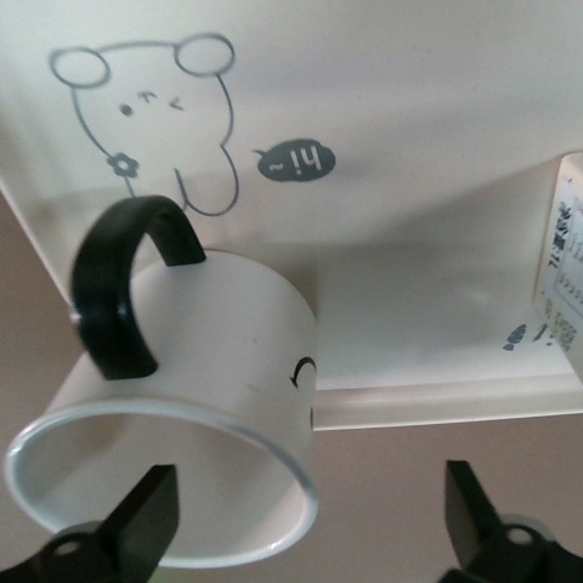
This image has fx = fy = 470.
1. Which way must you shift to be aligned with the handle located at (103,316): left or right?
Left for the handle located at (103,316).
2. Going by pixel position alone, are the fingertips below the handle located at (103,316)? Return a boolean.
True.
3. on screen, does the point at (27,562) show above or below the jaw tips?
In the picture, the point at (27,562) is below the jaw tips.
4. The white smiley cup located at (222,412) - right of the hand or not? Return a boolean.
false
